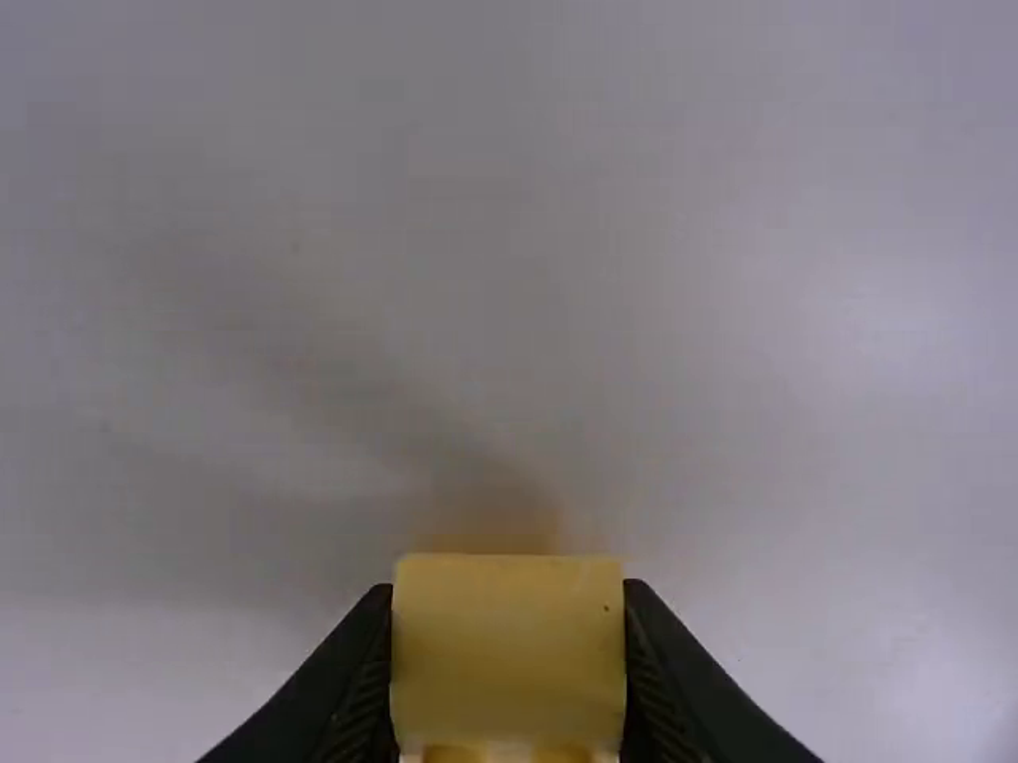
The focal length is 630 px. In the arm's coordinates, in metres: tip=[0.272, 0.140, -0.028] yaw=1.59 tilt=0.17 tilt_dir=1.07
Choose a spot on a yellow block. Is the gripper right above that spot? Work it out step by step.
Yellow block: at (479, 679)
Going straight down, the gripper lands at: (500, 539)
Error right in the image ≈ -0.007 m
Error up in the image ≈ 0.019 m (measured in the arm's xy plane; from this camera angle, the point appears below the landing spot)
Image right, in the arm's axes = (cos(yaw), sin(yaw)) = (cos(1.59), sin(1.59)) = (-0.019, 1.000)
Image up, in the arm's axes = (-sin(yaw), cos(yaw)) = (-1.000, -0.019)
Move = error right × image right + error up × image up = -0.007 × (-0.019, 1.000) + 0.019 × (-1.000, -0.019) = (-0.019, -0.007) m
Goal = tip + move = (0.272, 0.140) + (-0.019, -0.007) = (0.253, 0.133) m
Length of the move = √((-0.019)² + (-0.007)²) = 0.02025 m
Lined up (within 0.02 m)? 0.02025 ≥ 0.02, so no
